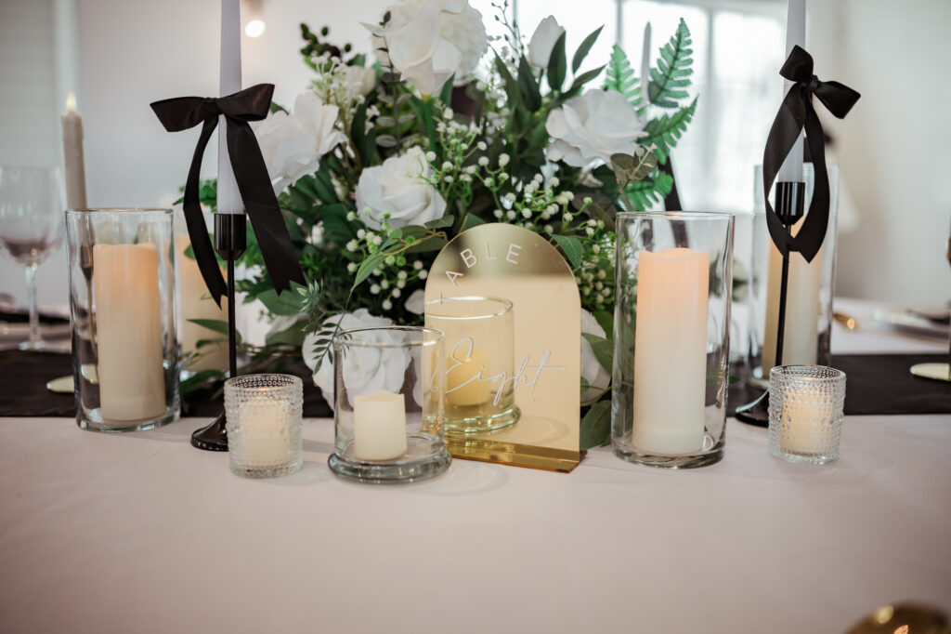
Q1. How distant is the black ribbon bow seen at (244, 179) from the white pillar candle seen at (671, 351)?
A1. 39.1 cm.

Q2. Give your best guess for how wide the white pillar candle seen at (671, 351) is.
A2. 5.8 cm.

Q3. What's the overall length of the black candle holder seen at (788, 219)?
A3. 23.0 cm.

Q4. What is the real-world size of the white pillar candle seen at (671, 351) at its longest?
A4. 16.7 cm.

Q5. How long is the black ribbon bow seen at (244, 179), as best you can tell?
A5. 17.8 cm.

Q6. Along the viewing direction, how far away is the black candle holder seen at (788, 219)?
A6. 95.6 cm.

